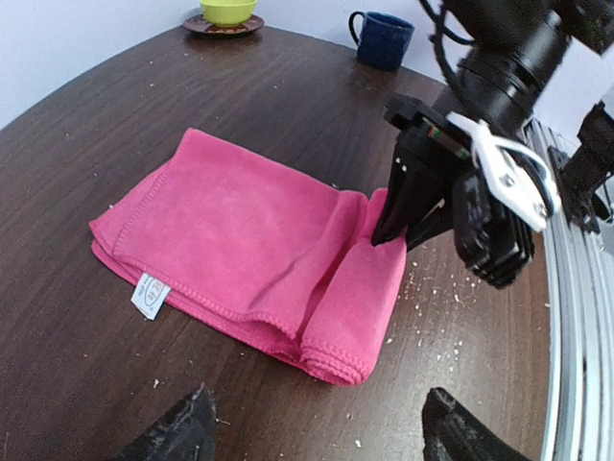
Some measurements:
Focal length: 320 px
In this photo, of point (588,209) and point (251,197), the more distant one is point (588,209).
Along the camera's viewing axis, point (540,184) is 12.0 cm out.
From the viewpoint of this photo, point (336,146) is 33.9 cm away.
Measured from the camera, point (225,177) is 26.9 cm away.
